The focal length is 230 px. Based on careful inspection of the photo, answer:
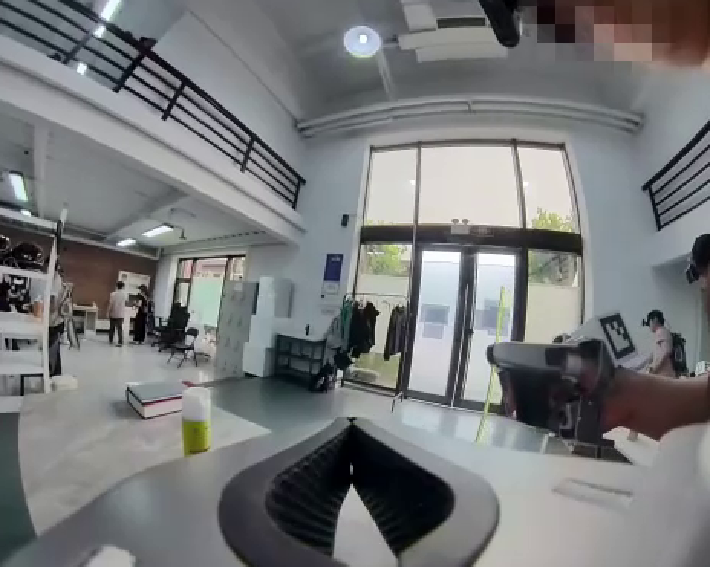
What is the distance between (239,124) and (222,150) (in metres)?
0.500

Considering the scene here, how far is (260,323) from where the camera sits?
3592 mm

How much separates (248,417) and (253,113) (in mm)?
4367

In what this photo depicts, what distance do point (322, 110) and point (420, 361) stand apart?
525.8 cm

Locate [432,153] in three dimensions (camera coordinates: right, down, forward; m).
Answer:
(1.414, -2.405, 3.902)

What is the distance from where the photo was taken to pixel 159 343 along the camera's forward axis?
4.512 meters

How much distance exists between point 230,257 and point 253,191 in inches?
109.20

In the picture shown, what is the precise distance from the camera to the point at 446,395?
122.19 inches

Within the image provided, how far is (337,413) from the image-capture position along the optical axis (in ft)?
8.229

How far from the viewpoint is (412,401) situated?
10.378 feet

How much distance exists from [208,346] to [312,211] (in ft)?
12.818

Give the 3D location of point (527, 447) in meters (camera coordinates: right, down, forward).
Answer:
(1.877, 1.712, 1.796)

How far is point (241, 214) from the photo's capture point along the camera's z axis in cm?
294.7

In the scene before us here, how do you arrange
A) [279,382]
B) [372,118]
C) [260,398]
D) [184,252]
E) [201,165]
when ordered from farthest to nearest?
[184,252], [372,118], [279,382], [260,398], [201,165]

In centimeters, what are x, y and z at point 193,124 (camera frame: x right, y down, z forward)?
(-195.4, -201.5, 221.7)

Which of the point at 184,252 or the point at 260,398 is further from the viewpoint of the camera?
the point at 184,252

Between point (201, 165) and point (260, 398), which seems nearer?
point (201, 165)

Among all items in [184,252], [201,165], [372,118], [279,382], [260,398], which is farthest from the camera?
[184,252]

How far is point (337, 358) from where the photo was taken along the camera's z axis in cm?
336.6

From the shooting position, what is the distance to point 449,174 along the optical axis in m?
3.718

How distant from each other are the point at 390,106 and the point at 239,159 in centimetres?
263.8

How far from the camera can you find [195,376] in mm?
3257

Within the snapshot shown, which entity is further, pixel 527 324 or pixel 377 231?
pixel 377 231
